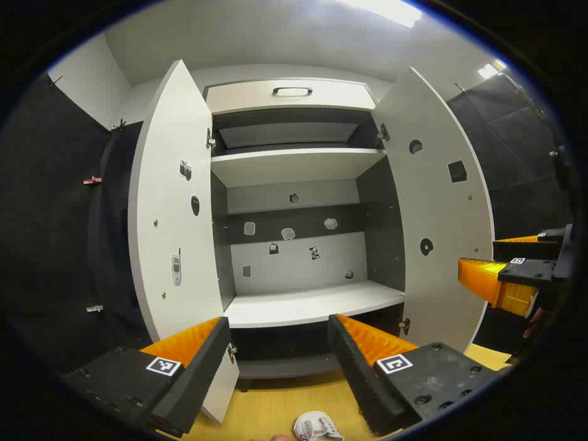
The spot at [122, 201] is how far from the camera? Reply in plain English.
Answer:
Looking through the camera, the spot at [122, 201] is about 70.8 centimetres away.
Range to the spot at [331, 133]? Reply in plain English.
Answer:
The camera depth at the spot at [331, 133] is 68.7 centimetres.
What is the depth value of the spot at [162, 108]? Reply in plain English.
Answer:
The camera is separated from the spot at [162, 108] by 20.1 centimetres.
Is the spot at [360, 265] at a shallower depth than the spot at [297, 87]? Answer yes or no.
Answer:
No
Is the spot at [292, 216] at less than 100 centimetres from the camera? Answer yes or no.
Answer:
Yes
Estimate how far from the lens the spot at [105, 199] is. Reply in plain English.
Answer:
The spot at [105, 199] sits 66.3 centimetres from the camera.
